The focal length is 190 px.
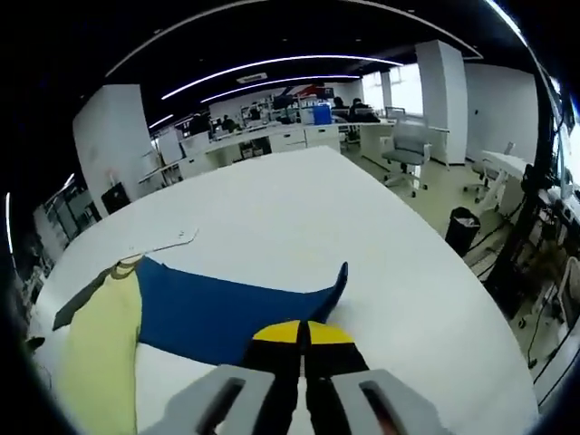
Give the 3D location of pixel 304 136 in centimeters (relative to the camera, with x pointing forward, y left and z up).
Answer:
(197.1, -4.9, 105.8)

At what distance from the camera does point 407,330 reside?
0.512ft

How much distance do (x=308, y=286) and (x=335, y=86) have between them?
6.272 m

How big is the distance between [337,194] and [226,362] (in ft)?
1.239

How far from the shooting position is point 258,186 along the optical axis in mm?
519

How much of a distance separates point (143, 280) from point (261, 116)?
5.793 m

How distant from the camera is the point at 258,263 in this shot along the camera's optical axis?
273mm

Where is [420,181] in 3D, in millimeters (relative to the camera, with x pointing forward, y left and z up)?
(2115, -1596, 644)

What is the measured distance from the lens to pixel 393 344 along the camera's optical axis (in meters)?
0.148

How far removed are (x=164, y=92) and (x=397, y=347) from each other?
18.542 feet

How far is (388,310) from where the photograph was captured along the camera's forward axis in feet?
0.598

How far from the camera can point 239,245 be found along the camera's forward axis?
313 mm

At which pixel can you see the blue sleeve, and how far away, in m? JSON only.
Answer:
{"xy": [217, 313], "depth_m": 0.207}

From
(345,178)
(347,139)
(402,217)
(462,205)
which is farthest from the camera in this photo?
(347,139)

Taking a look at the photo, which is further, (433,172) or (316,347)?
(433,172)

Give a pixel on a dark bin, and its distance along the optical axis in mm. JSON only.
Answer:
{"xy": [462, 227], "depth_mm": 878}

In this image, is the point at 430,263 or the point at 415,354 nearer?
the point at 415,354

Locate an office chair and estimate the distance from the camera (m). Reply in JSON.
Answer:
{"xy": [403, 149], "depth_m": 1.916}

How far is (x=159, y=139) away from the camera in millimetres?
1673

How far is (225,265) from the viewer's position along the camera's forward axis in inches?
10.86
